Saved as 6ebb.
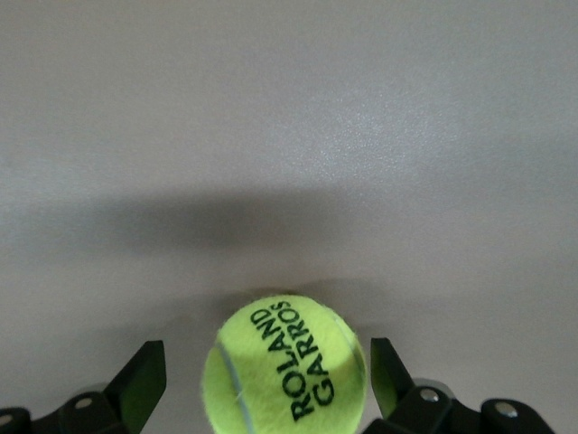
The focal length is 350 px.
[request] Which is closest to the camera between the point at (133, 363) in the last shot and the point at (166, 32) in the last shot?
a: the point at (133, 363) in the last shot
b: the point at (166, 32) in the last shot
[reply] a
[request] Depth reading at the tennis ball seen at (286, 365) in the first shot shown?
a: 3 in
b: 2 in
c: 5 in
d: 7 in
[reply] c
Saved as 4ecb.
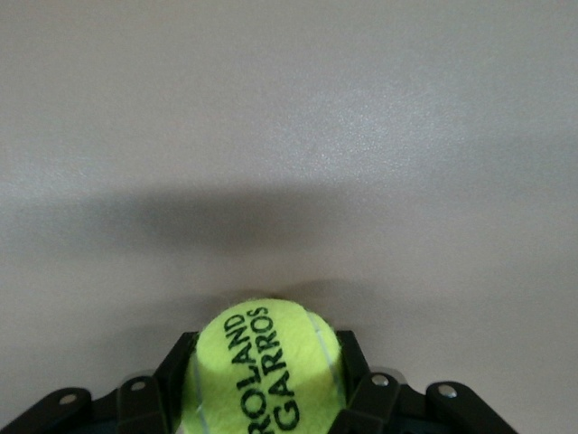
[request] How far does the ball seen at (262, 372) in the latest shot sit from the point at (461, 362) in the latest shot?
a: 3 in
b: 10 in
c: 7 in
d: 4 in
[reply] d
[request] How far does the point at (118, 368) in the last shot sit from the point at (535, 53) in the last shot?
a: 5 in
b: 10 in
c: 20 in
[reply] b
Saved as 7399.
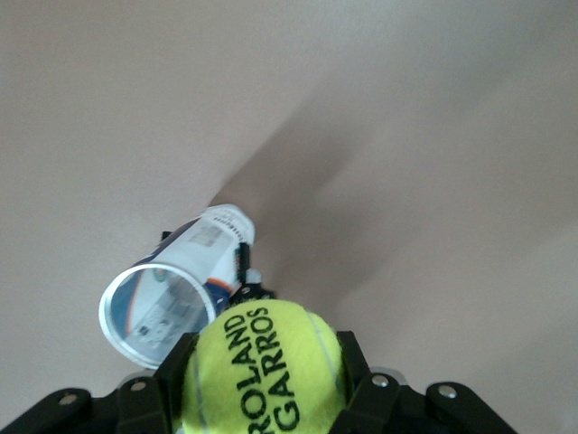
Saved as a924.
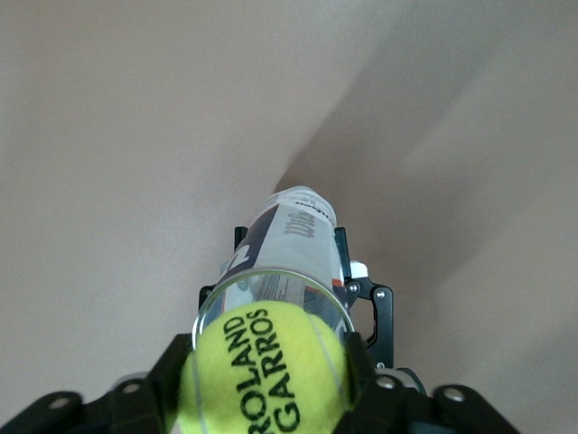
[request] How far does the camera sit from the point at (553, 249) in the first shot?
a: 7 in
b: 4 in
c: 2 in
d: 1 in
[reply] a
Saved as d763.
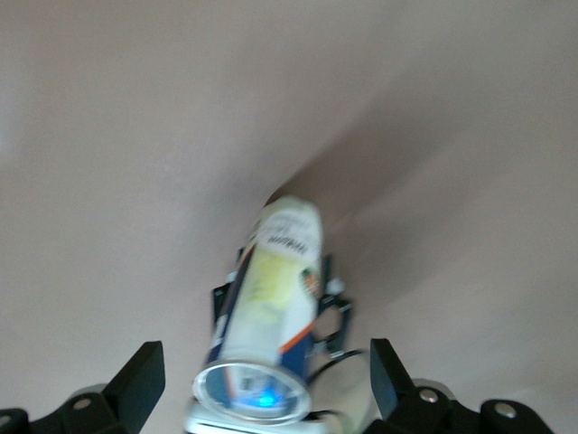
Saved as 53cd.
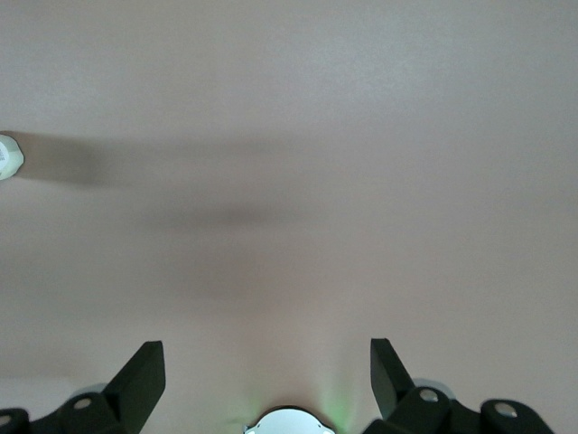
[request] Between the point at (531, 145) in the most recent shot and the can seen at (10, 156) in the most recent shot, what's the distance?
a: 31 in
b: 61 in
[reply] a
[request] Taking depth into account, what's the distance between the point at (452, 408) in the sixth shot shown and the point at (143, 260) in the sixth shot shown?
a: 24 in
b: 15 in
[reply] a
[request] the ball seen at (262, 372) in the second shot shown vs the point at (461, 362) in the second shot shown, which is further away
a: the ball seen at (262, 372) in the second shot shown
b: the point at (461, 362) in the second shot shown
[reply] b
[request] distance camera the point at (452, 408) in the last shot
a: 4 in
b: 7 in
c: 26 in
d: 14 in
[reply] a
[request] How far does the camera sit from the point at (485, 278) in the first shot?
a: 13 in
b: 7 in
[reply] b
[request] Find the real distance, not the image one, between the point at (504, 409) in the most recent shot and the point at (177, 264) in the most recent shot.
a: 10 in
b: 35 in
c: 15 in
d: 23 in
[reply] d
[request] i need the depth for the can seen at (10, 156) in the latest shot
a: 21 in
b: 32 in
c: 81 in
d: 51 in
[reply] a
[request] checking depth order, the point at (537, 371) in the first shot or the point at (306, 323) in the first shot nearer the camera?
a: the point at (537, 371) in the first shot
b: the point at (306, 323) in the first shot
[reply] b
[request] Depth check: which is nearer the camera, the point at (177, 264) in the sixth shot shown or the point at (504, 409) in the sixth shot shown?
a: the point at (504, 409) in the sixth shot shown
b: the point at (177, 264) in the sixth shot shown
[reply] a
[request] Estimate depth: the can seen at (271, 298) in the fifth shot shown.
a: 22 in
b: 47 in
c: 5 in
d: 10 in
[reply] d
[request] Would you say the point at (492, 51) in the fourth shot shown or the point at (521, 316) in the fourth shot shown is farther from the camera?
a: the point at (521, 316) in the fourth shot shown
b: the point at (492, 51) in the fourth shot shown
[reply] a
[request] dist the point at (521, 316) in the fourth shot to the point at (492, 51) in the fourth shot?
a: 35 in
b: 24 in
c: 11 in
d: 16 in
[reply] c
